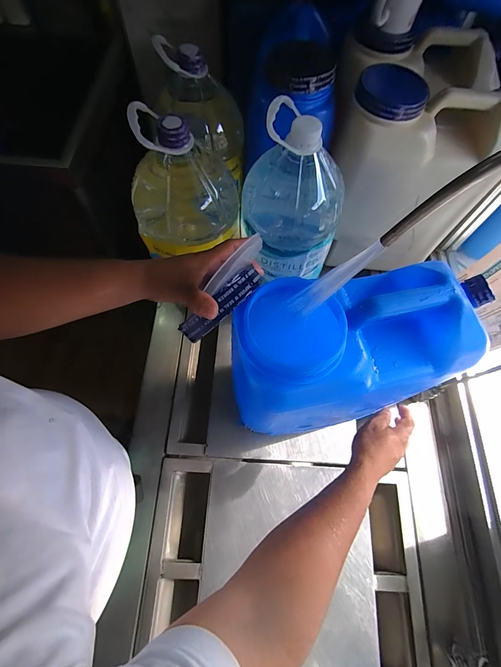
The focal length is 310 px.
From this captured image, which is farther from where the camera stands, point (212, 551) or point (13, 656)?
point (212, 551)

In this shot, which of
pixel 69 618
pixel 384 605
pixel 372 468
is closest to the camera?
pixel 69 618

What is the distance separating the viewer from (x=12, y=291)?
34.7cm

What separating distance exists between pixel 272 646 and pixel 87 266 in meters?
0.406

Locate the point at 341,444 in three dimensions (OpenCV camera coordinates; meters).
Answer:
(0.201, 0.243, 0.684)

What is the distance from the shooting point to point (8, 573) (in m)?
0.198

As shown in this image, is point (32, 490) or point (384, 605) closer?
point (32, 490)

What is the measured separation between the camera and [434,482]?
693 millimetres

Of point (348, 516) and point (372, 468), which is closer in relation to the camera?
point (348, 516)

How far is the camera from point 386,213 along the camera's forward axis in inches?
27.00

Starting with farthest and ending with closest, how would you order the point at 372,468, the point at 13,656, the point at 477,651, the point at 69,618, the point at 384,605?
the point at 384,605 > the point at 477,651 > the point at 372,468 > the point at 69,618 > the point at 13,656

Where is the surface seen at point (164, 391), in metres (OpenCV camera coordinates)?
(-0.204, 0.136, 0.749)

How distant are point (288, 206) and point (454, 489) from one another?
2.252 ft

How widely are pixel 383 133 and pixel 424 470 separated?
69.5 cm

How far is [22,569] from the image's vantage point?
0.677 ft

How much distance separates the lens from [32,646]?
176 millimetres

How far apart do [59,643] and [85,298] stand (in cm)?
29.5

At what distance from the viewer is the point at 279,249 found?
602 millimetres

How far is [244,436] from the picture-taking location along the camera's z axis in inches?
28.04

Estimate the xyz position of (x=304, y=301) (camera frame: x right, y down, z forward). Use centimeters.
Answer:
(6.0, -3.6, 34.5)

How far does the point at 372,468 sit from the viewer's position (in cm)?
41.6

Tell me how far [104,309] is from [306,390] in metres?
0.264

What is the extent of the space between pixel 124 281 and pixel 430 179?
61.4 centimetres
